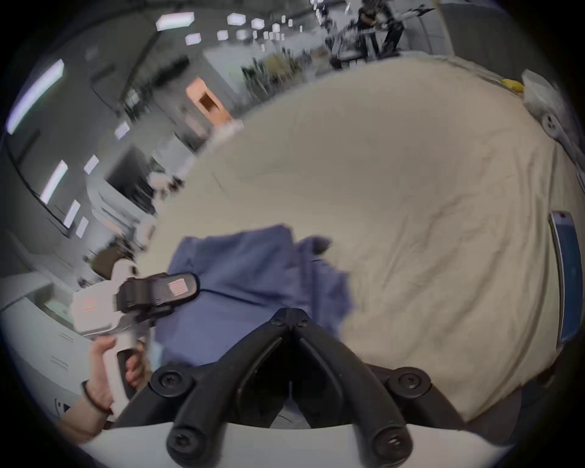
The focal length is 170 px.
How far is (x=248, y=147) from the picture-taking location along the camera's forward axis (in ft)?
1.556

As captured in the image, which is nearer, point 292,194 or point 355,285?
point 355,285

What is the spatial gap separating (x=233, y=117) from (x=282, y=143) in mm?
6206

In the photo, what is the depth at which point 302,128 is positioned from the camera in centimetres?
35.8

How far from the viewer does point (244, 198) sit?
0.318 m

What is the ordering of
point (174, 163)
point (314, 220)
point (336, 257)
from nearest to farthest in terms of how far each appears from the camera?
point (336, 257), point (314, 220), point (174, 163)

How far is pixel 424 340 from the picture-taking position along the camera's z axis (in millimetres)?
93

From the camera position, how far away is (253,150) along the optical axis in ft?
1.412

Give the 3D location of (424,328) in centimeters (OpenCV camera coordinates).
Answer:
(10.6, 7.6, 9.8)

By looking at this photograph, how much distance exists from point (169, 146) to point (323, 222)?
2968 millimetres

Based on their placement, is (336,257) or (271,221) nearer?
(336,257)

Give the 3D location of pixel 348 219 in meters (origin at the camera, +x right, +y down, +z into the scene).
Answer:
(0.062, -0.017, 0.184)

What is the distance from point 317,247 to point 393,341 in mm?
120

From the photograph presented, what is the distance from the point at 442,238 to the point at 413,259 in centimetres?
3.8

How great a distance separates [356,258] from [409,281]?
0.184 feet

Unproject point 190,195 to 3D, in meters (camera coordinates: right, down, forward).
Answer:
(-0.384, -0.146, 0.568)

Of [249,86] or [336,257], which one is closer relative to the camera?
[336,257]

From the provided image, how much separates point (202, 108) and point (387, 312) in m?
8.259

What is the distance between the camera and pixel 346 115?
0.980 ft

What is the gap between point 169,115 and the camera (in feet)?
15.808

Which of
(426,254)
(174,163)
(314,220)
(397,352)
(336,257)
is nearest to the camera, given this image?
(397,352)

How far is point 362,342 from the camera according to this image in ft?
0.394

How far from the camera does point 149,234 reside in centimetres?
64.8
